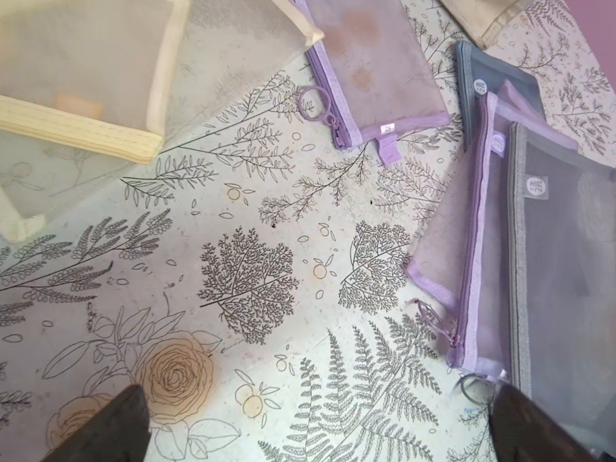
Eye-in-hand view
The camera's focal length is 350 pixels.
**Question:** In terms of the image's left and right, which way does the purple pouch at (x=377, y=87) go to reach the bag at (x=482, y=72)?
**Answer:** right

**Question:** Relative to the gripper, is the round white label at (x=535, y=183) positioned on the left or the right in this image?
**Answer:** right

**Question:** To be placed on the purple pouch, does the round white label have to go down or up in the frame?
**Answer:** up

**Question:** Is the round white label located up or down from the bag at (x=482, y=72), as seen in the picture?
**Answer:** down

